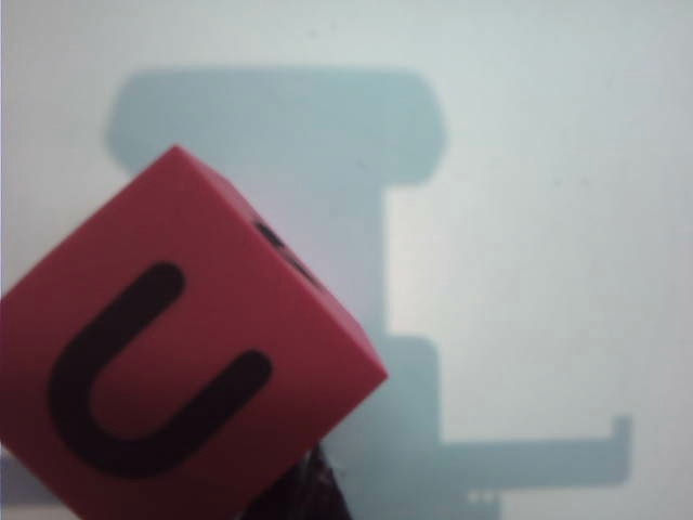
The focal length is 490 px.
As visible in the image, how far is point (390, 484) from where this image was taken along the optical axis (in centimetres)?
13.7

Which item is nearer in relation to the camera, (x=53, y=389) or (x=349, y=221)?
(x=53, y=389)

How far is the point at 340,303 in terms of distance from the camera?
0.13m

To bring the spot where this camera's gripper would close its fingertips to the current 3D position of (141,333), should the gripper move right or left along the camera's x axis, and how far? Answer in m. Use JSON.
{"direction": "left", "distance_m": 0.024}

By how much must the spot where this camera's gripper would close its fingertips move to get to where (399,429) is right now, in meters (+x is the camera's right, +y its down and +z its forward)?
(0.022, 0.010, 0.040)

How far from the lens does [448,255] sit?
134mm

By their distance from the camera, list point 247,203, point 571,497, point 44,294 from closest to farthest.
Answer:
1. point 44,294
2. point 247,203
3. point 571,497

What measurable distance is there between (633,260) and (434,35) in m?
0.08

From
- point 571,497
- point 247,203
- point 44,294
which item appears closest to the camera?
point 44,294

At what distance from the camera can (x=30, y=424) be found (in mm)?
77

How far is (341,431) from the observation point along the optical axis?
0.443 ft

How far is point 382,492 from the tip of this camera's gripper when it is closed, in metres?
0.05

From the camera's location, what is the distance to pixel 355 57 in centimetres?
12.9

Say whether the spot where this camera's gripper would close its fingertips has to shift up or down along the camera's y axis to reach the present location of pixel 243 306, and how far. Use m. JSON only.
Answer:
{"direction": "up", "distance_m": 0.030}

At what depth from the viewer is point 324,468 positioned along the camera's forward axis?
85 mm

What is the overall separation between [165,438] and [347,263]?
6.7 centimetres

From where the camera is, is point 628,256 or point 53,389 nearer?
point 53,389

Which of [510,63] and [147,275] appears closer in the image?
[147,275]

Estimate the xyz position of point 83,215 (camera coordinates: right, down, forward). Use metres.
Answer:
(-0.069, -0.011, 0.127)

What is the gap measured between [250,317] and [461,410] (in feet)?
0.27

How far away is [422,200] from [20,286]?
0.09m

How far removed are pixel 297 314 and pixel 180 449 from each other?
2.8 cm

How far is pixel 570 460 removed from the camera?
0.457 feet

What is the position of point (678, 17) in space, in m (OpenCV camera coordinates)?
(0.088, -0.065, 0.133)

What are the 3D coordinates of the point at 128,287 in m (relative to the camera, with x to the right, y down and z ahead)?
(-0.035, 0.005, 0.076)

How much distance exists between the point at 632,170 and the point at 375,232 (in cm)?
7.3

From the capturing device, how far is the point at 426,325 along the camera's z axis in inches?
5.30
